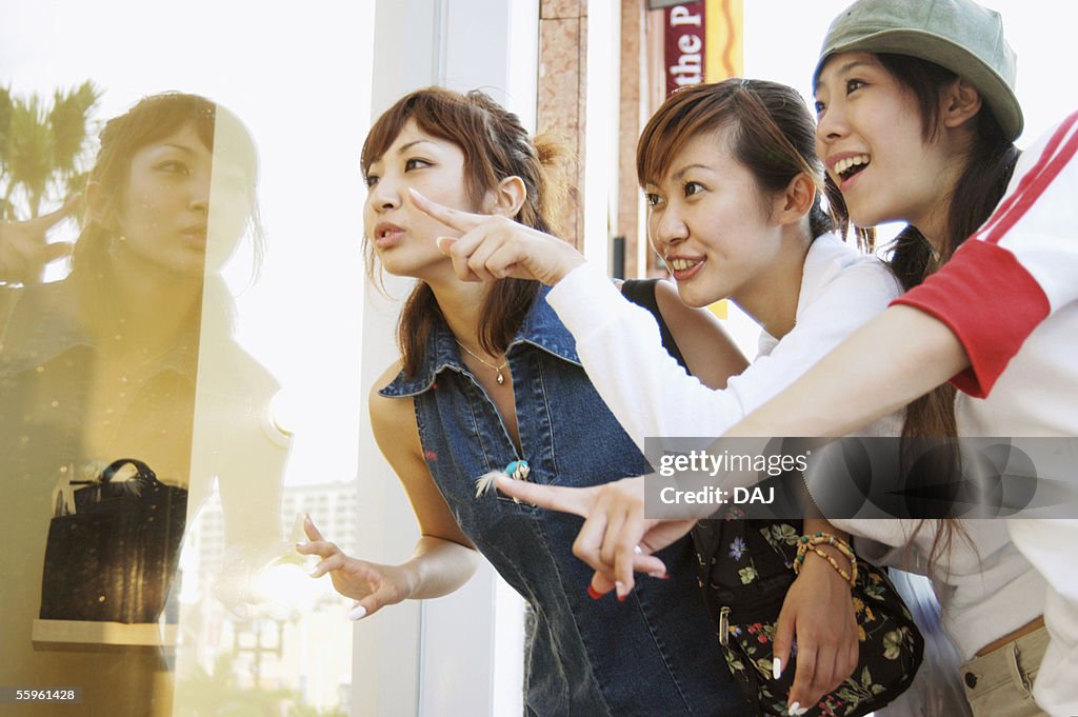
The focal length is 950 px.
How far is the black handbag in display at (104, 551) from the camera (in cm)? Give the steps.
Edge pixels: (119, 458), (119, 624)
Real size ≈ 19.6 cm
Size in the image = 624 − 458 = 166 px
Distance from the camera = focal length × real size ÷ size in the image = 950 × 19.6 ÷ 166 = 112.2 cm
